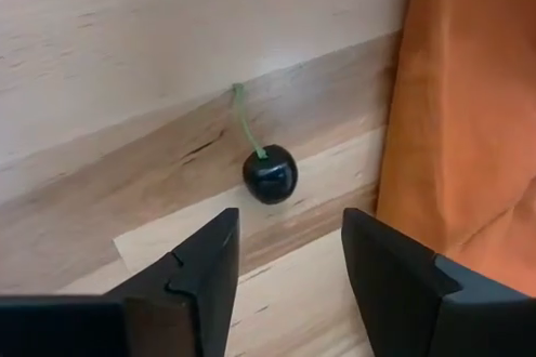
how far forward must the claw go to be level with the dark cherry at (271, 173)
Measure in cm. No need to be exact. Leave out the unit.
4
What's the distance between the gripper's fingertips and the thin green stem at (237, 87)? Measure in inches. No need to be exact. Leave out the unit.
3
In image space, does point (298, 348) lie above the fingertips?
no
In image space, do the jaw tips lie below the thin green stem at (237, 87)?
yes
